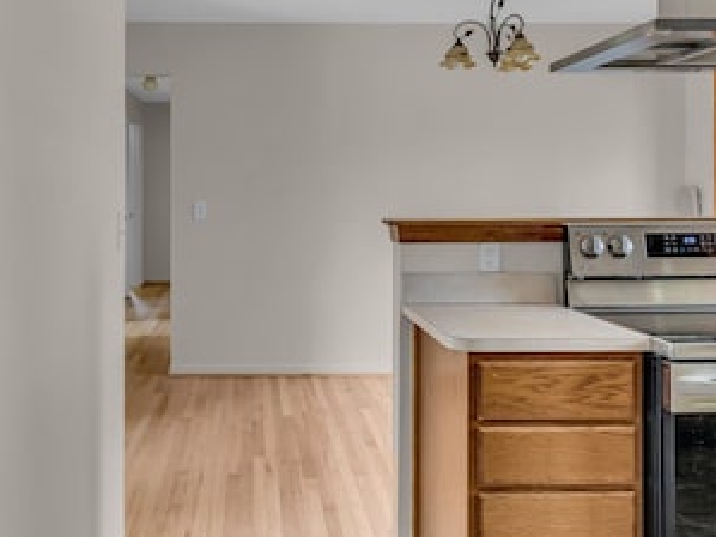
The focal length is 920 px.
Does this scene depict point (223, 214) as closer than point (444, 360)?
No

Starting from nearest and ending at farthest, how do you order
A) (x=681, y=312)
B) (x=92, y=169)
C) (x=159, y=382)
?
(x=92, y=169) → (x=681, y=312) → (x=159, y=382)

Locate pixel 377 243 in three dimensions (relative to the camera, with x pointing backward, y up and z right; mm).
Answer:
(-6190, 173, 117)

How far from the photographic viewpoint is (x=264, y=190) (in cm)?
608

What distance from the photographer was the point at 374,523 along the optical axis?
3521 millimetres

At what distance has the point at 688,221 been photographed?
294 cm

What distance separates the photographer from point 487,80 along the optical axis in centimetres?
625

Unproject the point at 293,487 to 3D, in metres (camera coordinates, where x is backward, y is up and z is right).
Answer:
(-3.89, -0.91, -0.28)

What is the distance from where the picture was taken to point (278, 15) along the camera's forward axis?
577 cm

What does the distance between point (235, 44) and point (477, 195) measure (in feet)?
6.27

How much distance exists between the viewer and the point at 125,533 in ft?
10.8

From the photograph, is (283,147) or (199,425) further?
(283,147)

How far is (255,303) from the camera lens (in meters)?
6.14

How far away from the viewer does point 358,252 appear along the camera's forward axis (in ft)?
20.3

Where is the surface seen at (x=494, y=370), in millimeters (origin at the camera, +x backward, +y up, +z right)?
(-2354, -250, 333)

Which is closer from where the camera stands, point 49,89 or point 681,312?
point 49,89

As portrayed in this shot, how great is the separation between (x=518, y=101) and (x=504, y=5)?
0.77 meters

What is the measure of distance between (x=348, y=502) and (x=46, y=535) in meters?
1.95

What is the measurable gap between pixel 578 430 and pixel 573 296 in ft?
1.97

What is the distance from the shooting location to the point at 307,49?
19.8 ft

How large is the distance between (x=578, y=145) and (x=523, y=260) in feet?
12.1

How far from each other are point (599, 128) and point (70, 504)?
5058 mm

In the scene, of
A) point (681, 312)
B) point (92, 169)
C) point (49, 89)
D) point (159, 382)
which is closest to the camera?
point (49, 89)
